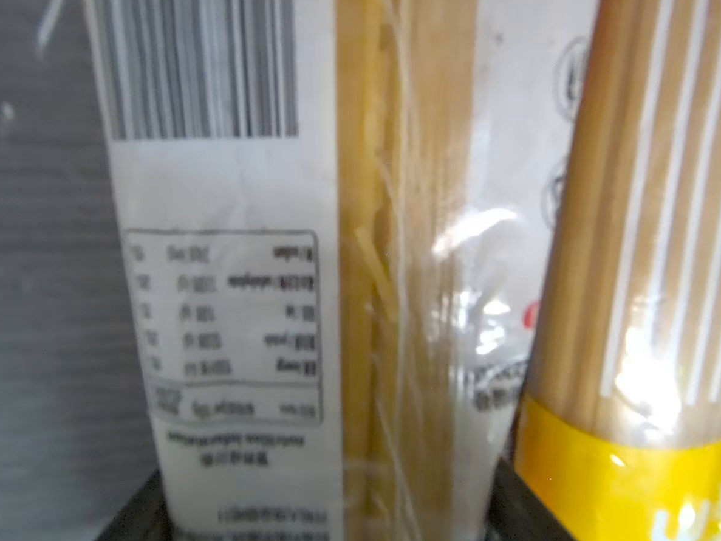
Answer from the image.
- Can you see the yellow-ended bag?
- yes
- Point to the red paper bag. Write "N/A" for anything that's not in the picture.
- N/A
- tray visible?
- no
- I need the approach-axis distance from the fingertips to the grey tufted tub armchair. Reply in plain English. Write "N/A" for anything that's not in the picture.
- N/A
